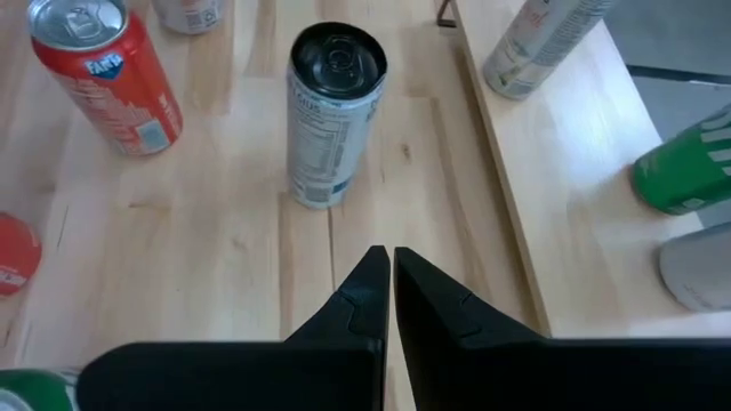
Less than 40 centimetres between the lens and pixel [78, 51]?
Answer: yep
Less than 11 centimetres between the lens and pixel [56, 337]?
Answer: nope
Less than 400 centimetres between the lens and pixel [713, 87]?
Answer: yep
Less than 70 centimetres between the lens and pixel [458, 91]?
Answer: yep
Less than 80 centimetres between the lens and pixel [424, 167]?
Answer: yep
Less than 60 centimetres between the lens and pixel [719, 276]?
Answer: yep
Find the distance between pixel [458, 91] and pixel [275, 74]. Answer in a sentence.
Answer: distance from pixel [458, 91] to pixel [275, 74] is roughly 20.3 centimetres
How far back from the lens is pixel [275, 74]? Answer in a sentence.
Answer: Pixel [275, 74] sits 38.4 centimetres from the camera.
